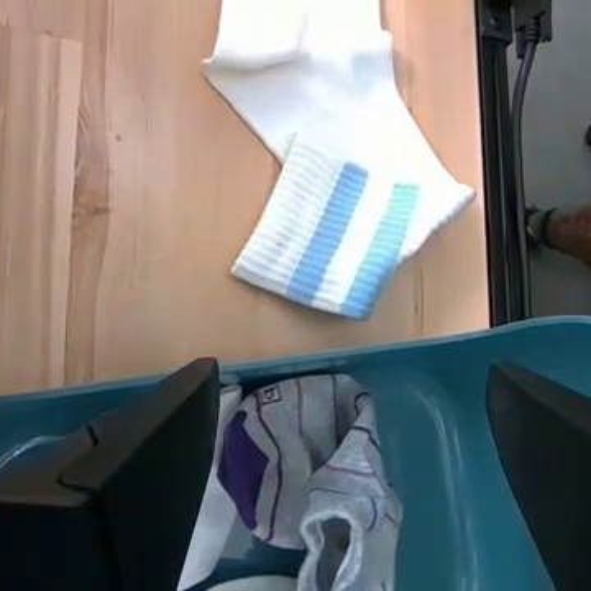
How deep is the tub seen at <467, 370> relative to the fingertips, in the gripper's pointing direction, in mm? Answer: ~135 mm
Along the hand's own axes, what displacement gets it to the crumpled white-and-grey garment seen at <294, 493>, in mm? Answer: 16 mm to the left, 109 mm down, 99 mm forward
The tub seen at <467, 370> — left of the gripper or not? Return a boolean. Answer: false
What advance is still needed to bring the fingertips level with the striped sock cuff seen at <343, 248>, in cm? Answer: ~17.0 cm
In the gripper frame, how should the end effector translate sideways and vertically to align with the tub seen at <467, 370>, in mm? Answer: 68 mm to the right, 65 mm down
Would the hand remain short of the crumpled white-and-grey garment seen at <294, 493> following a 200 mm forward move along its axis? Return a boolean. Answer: false
